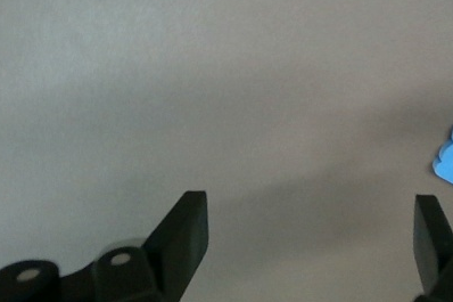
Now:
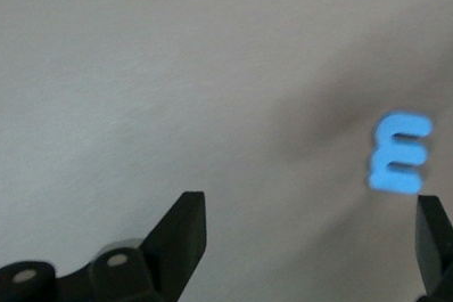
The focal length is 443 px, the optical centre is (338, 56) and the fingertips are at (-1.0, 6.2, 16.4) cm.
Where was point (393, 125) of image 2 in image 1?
out of view
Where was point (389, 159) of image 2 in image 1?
out of view
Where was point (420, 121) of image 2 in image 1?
out of view
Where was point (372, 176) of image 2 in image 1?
[439, 165]
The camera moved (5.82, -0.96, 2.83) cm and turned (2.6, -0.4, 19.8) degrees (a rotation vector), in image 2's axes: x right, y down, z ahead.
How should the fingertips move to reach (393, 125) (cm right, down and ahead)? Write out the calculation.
Match in image 1: out of view, so can't triangulate
Depth ≈ 20.2 cm
Right of the camera = (x − centre x) × depth / focal length = (393 − 338) × 20.2 / 443 = 2.5 cm
Down from the camera = (y − centre y) × depth / focal length = (125 − 56) × 20.2 / 443 = 3.1 cm
Offset = (right, down, depth) − fingertips = (2.5, 3.1, 20.2) − (-1.0, 6.2, 16.4) = (3.5, -3.1, 3.8) cm
Between the fingers? no
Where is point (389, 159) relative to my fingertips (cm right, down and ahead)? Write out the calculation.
Match in image 1: out of view, so can't triangulate
Depth ≈ 20.4 cm
Right of the camera = (x − centre x) × depth / focal length = (389 − 338) × 20.4 / 443 = 2.3 cm
Down from the camera = (y − centre y) × depth / focal length = (159 − 56) × 20.4 / 443 = 4.7 cm
Offset = (right, down, depth) − fingertips = (2.3, 4.7, 20.4) − (-1.0, 6.2, 16.4) = (3.3, -1.5, 4.0) cm
Between the fingers? no
